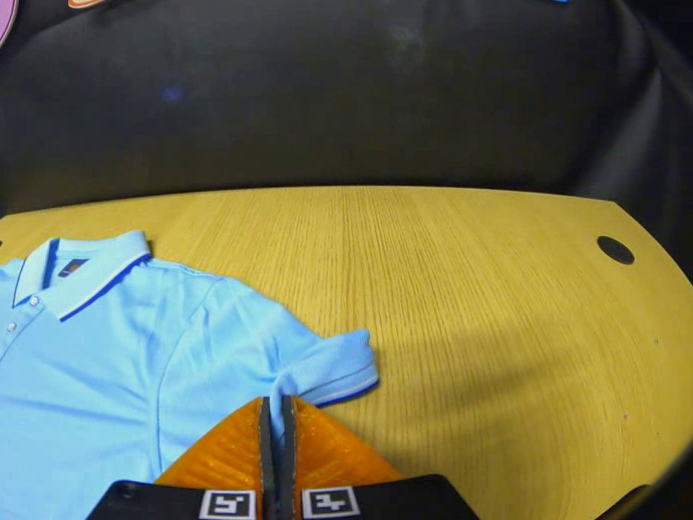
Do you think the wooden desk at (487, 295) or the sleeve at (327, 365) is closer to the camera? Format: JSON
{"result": "sleeve"}
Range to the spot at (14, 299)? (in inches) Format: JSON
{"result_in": 7.5}
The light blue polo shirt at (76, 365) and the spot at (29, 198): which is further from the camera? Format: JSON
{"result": "spot at (29, 198)"}
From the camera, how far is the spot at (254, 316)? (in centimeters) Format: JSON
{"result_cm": 21.0}
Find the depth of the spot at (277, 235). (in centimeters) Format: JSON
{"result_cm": 31.1}
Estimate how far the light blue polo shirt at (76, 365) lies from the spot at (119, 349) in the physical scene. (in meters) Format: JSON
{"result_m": 0.039}
